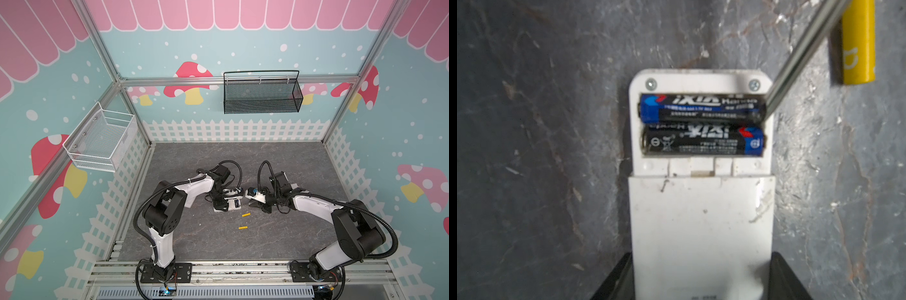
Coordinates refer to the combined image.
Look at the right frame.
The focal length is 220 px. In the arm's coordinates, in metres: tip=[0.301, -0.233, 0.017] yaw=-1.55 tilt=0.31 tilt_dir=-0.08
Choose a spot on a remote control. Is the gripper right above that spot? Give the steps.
Remote control: at (699, 223)
Going straight down, the gripper lands at: (699, 268)
Gap right in the picture ≈ -0.001 m
Gap up in the picture ≈ 0.024 m
Picture right, in the arm's axes = (cos(yaw), sin(yaw)) = (cos(-1.55), sin(-1.55)) = (0.021, -1.000)
Picture up, in the arm's axes = (-sin(yaw), cos(yaw)) = (1.000, 0.021)
Move = gap right × picture right + gap up × picture up = -0.001 × (0.021, -1.000) + 0.024 × (1.000, 0.021) = (0.024, 0.002) m
New position = tip + move = (0.301, -0.233) + (0.024, 0.002) = (0.325, -0.231) m
Length of the move = √(0.024² + 0.002²) = 0.024 m
Lined up (within 0.02 m)? 0.024 ≥ 0.02, so no
